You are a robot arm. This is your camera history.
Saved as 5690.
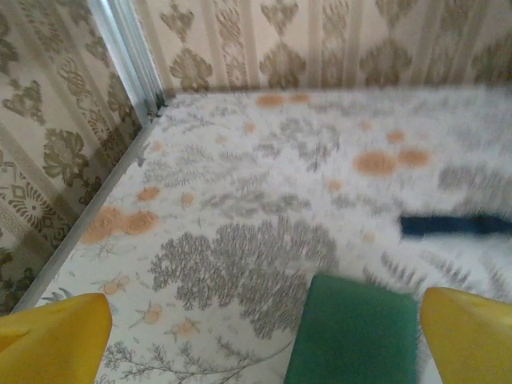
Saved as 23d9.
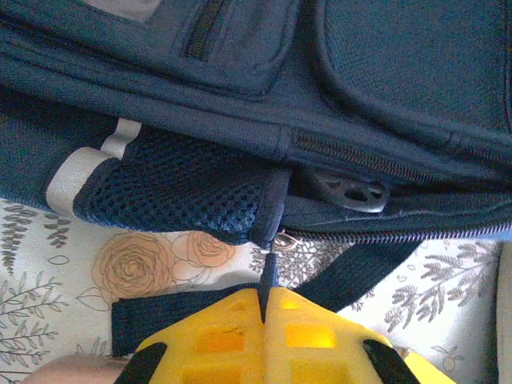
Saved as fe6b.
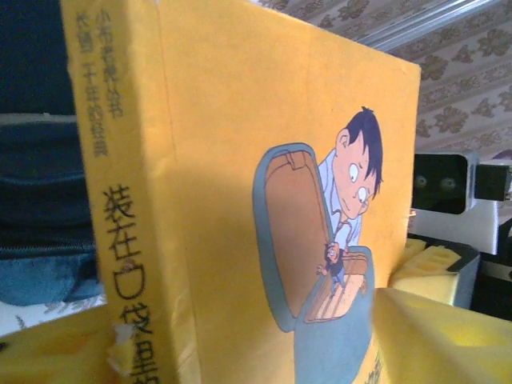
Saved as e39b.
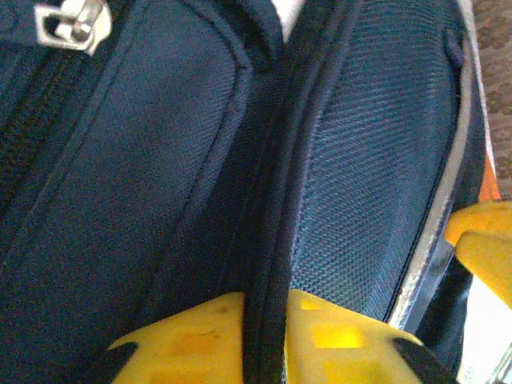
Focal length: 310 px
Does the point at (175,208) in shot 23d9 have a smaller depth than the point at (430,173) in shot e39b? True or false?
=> True.
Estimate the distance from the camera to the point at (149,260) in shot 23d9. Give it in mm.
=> 163 millimetres.
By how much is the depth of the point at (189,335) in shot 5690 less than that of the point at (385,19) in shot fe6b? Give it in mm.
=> 546 millimetres.
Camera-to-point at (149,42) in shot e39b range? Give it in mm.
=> 91 millimetres.
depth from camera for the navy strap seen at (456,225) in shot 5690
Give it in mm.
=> 256 millimetres.
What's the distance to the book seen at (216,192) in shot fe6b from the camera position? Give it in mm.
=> 67 millimetres.
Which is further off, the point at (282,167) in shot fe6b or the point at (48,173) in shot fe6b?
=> The point at (48,173) in shot fe6b.
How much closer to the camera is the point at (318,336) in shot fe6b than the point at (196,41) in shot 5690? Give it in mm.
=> 343 millimetres.
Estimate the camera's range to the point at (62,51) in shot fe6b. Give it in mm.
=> 238 millimetres.
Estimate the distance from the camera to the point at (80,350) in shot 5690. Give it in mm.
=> 81 millimetres.
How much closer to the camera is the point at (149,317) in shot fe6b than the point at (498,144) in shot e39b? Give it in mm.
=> 593 millimetres.
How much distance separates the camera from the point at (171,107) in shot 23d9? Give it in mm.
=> 120 millimetres.
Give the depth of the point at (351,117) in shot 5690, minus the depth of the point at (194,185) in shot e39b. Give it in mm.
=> 285 millimetres.
